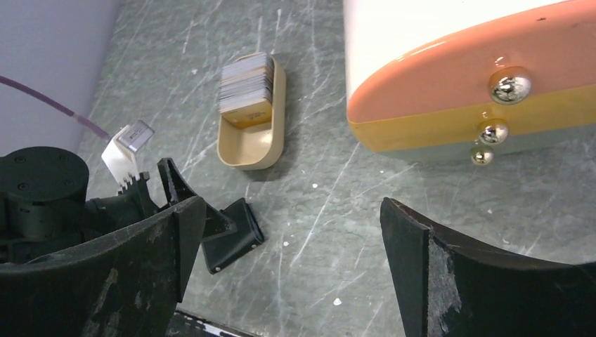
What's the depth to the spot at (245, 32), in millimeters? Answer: 582 millimeters
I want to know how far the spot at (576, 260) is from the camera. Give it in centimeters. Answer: 31.1 centimeters
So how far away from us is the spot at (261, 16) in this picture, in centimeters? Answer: 57.4 centimeters
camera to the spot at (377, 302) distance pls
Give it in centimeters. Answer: 37.9 centimeters
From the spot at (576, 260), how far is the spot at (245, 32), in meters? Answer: 0.594 meters
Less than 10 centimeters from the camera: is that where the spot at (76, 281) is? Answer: yes
